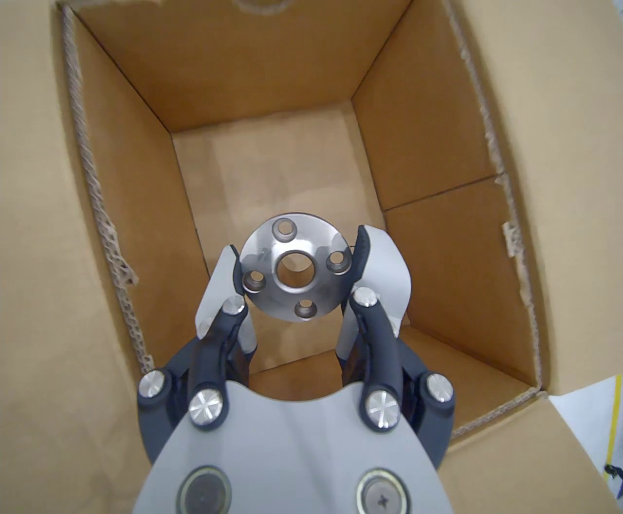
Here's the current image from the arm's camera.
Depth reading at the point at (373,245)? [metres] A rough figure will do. 0.10
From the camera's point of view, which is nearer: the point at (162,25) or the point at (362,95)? point at (162,25)
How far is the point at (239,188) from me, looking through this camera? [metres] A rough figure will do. 0.26
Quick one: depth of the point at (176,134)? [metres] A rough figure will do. 0.25
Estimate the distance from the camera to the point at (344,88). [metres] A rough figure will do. 0.25
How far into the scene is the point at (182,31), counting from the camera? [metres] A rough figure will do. 0.14
